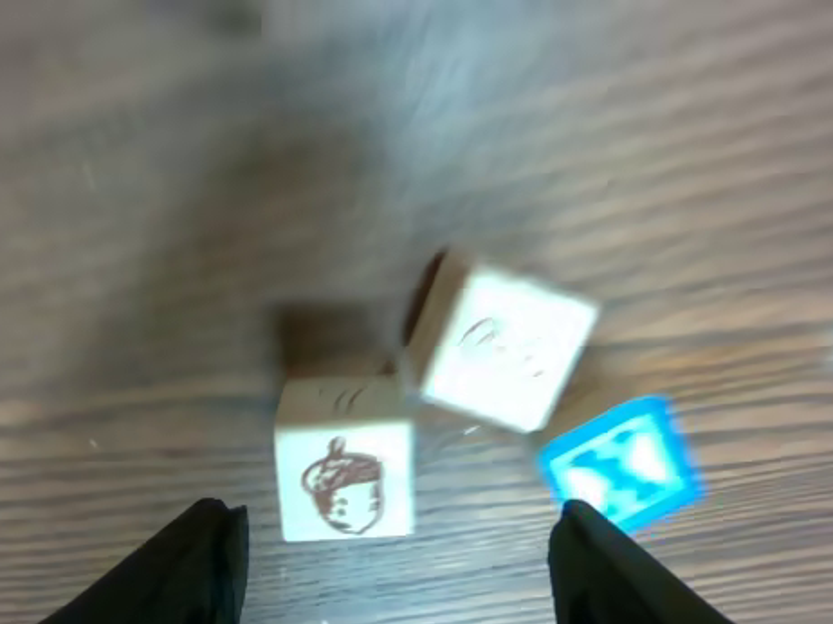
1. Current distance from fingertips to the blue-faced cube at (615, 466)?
0.069 metres
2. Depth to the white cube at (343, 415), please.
0.137 metres
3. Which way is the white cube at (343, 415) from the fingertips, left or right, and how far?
0.007 metres to the left
